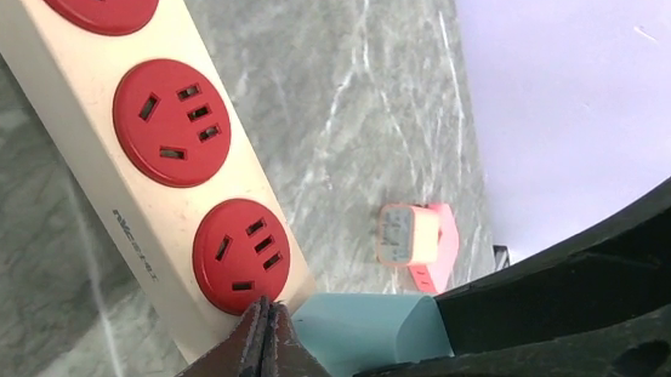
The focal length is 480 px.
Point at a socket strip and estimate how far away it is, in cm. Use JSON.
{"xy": [67, 68], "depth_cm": 11.6}
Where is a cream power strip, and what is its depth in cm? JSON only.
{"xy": [100, 44], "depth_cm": 12.1}
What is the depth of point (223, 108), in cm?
14.3
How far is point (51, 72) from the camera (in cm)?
11.8
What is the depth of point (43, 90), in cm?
12.7
